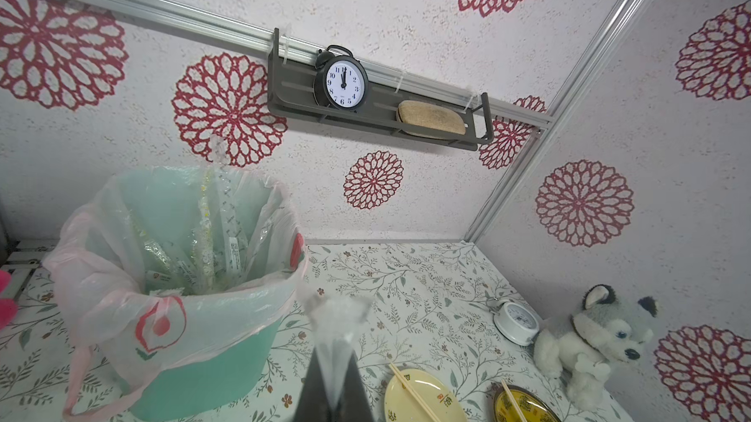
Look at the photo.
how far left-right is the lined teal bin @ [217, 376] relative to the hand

146 millimetres to the left

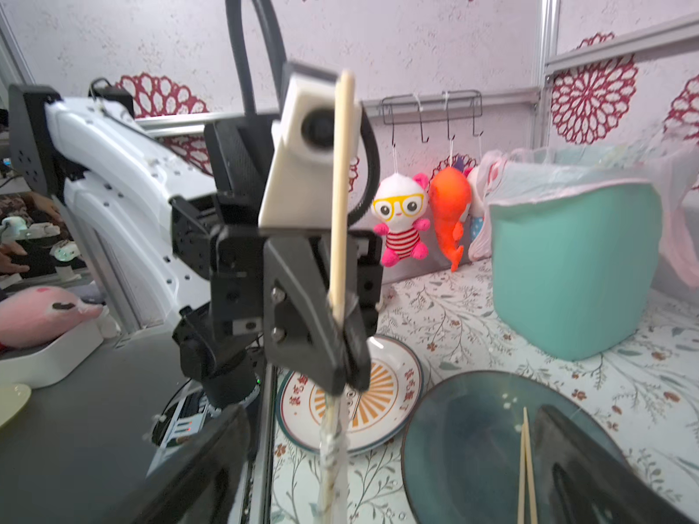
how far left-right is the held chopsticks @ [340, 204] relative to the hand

23 millimetres to the left

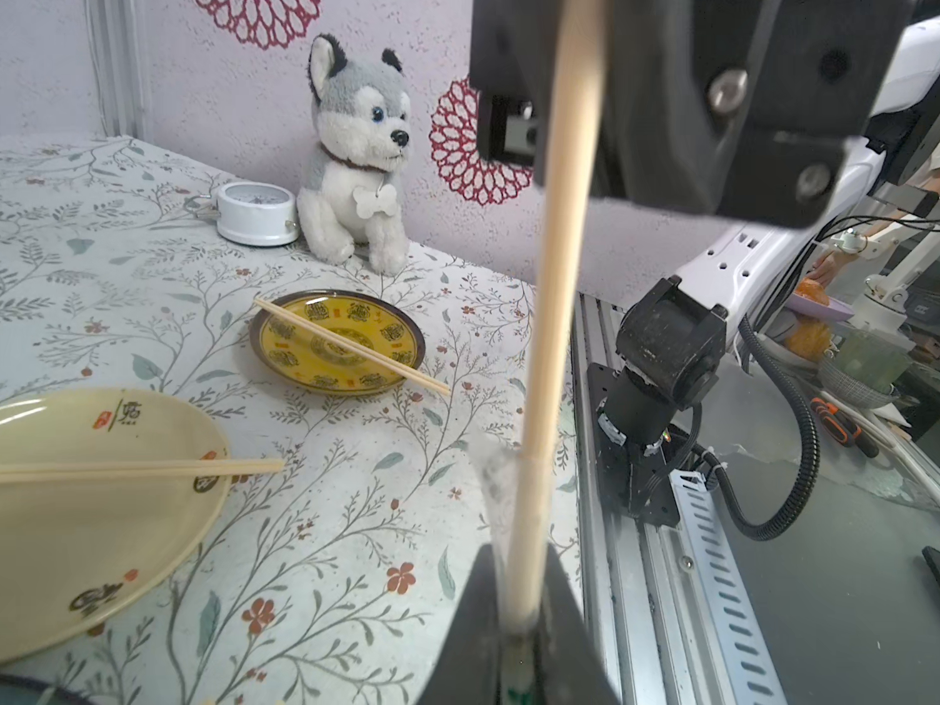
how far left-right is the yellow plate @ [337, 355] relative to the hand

179 millimetres to the left

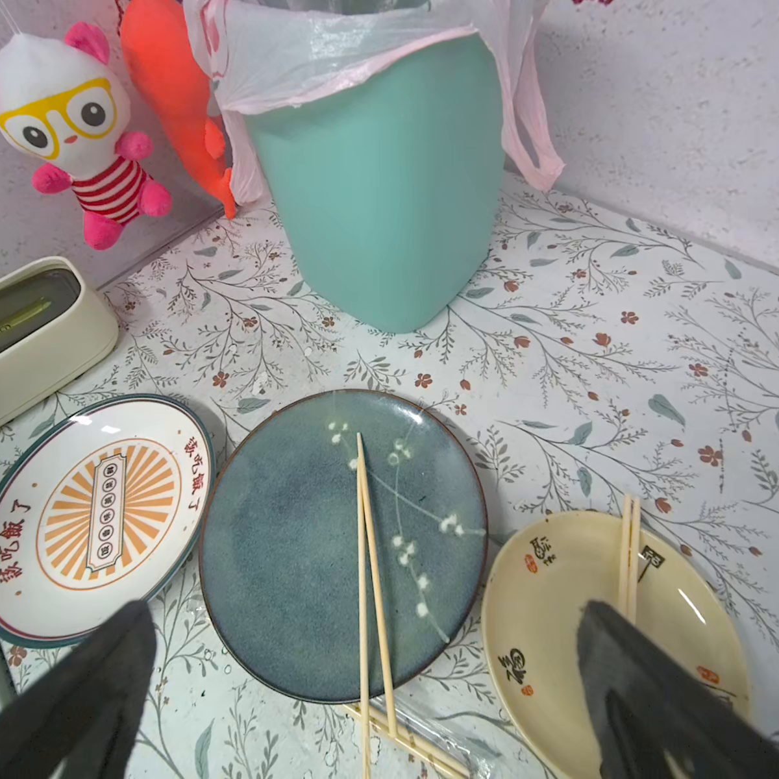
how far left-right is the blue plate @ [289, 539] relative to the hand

64 millimetres to the left

